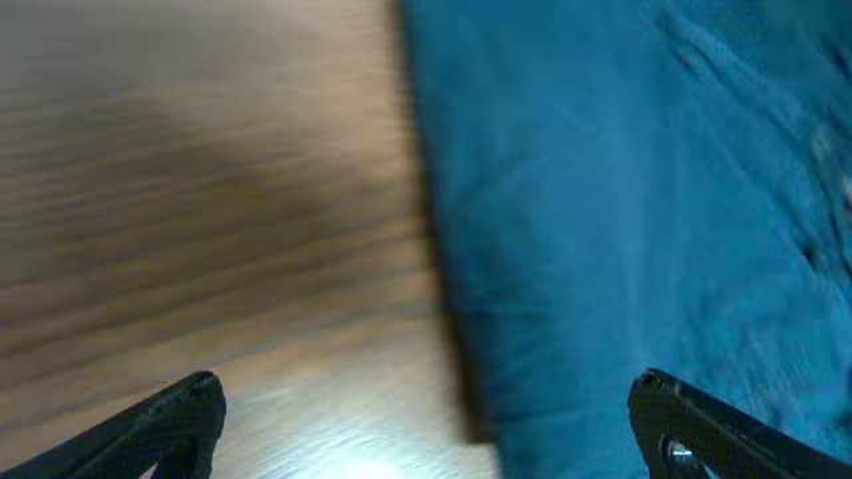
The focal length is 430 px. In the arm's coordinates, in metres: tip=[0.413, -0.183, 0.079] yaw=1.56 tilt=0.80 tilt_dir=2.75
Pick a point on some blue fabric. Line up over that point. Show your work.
Blue fabric: pixel (634, 124)
Spot straight below the gripper: (349, 379)
Offset right in the image ≈ 0.155 m
Offset up in the image ≈ 0.142 m
Image right, in the arm's axes = (cos(yaw), sin(yaw)) = (cos(1.56), sin(1.56)) = (0.011, 1.000)
Image up, in the arm's axes = (-sin(yaw), cos(yaw)) = (-1.000, 0.011)
Move = offset right · image right + offset up · image up = 0.155 · (0.011, 1.000) + 0.142 · (-1.000, 0.011) = (-0.140, 0.157) m
Goal = tip + move = (0.413, -0.183) + (-0.140, 0.157) = (0.273, -0.026) m
Length of the move = √((-0.140)² + 0.157²) = 0.210 m
Lined up before moving (within 0.02 m)? 0.210 ≥ 0.02, so no
